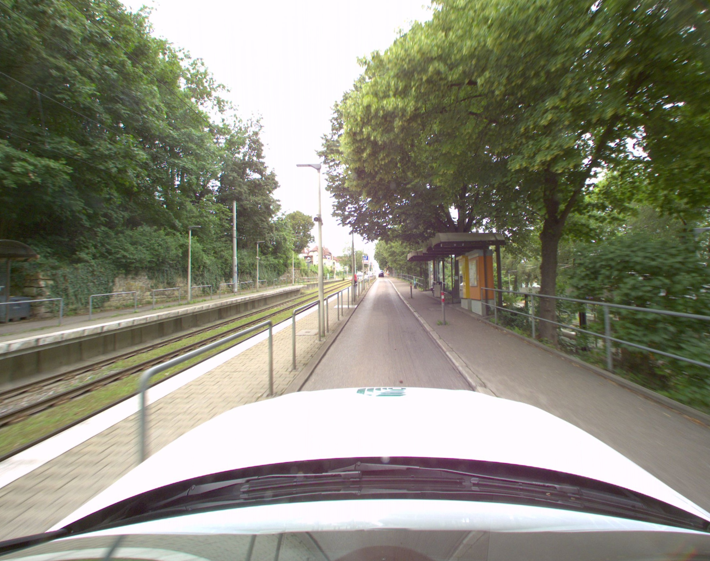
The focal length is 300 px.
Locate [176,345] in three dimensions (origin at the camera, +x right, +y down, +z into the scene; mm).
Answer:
(-6610, 2381, 11973)

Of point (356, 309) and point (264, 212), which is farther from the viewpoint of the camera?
point (264, 212)

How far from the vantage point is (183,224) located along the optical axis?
71.0 feet

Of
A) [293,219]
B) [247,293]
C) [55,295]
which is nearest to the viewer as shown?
[55,295]

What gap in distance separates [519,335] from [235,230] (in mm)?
28300

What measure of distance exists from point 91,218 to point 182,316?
636 centimetres

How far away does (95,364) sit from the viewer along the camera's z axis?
9495mm

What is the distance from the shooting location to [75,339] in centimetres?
976

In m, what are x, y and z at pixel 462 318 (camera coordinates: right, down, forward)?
(3.30, 1.15, 9.06)

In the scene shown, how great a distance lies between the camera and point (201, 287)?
22119mm

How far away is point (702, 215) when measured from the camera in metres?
4.77

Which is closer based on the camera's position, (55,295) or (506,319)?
(506,319)

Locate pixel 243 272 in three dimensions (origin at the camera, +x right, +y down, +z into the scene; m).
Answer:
(-10.00, -0.76, 28.50)

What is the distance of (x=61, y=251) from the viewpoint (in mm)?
14501

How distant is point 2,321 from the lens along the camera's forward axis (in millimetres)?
11420

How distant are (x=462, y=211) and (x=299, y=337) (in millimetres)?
9837

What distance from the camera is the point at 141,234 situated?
17.9 m

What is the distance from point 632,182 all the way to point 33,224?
2100 centimetres

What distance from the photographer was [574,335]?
17.1ft

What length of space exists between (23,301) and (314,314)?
1050 centimetres

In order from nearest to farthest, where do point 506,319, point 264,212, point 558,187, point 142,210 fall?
1. point 558,187
2. point 506,319
3. point 142,210
4. point 264,212

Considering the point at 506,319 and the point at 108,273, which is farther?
the point at 108,273

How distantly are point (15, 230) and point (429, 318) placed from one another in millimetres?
16405
